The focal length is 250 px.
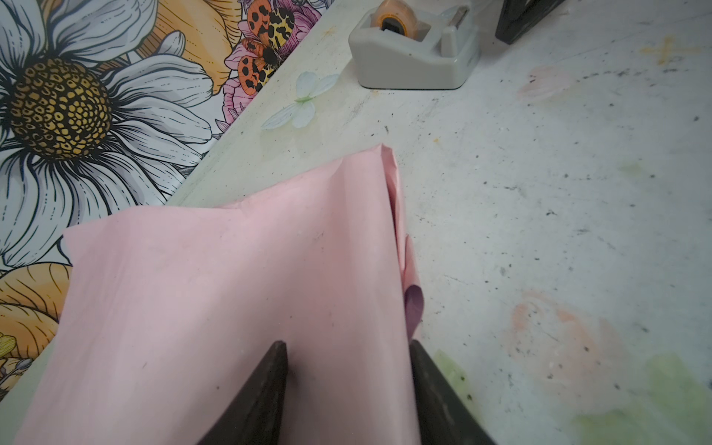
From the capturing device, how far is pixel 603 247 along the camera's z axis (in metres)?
0.131

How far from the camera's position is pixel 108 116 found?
1.024 feet

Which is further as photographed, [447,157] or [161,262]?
[447,157]

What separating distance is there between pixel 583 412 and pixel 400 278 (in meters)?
0.102

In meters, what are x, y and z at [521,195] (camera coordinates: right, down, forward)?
(0.112, -0.011, 0.160)

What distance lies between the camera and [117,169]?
1.096 ft

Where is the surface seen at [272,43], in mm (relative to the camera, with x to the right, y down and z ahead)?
(-129, -274, 432)

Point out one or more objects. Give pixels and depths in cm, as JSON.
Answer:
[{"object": "floral back wall", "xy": [77, 115], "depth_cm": 29.2}]

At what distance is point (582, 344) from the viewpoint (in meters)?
0.117

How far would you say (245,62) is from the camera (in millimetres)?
410

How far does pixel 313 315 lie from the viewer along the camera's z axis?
0.318 ft

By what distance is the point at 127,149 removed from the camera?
336mm

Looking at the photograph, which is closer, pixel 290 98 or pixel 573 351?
pixel 573 351

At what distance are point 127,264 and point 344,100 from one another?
0.801 feet

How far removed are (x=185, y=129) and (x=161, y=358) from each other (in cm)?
36.2

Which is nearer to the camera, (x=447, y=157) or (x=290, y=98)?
(x=447, y=157)

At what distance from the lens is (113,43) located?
294 mm
